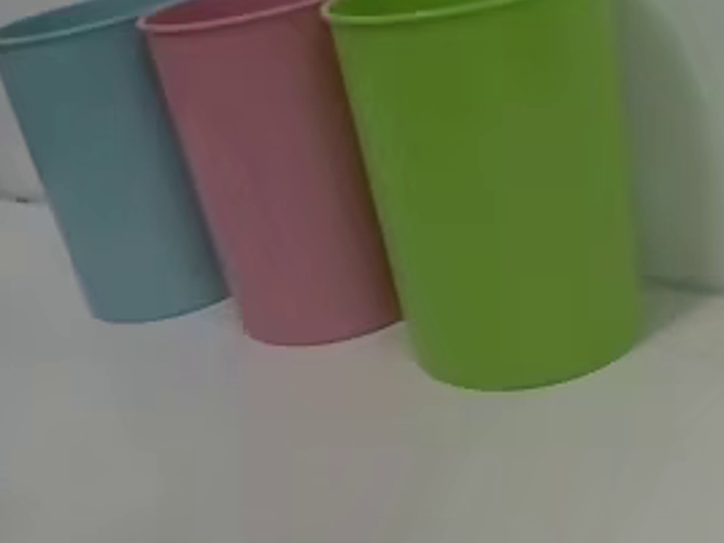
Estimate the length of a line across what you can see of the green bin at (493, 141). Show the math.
Real span ≈ 13.5 cm
Edges: (377, 200), (625, 145)
Span in the image = √((625 − 377)² + (200 − 145)²) = 254 px
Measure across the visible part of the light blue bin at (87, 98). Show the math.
Real span ≈ 24.9 cm
Edges: (89, 2), (156, 316)
Span in the image = √((156 − 89)² + (316 − 2)²) = 321 px
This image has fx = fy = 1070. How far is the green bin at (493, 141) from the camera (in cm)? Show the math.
Depth = focal length × real span / span in the image = 1070 × 13.5 / 254 = 56.9 cm
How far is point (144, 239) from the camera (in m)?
0.74
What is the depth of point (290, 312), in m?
0.69
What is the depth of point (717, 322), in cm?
62.4
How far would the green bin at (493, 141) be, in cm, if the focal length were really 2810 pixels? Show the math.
Depth = focal length × real span / span in the image = 2810 × 13.5 / 254 = 149.4 cm
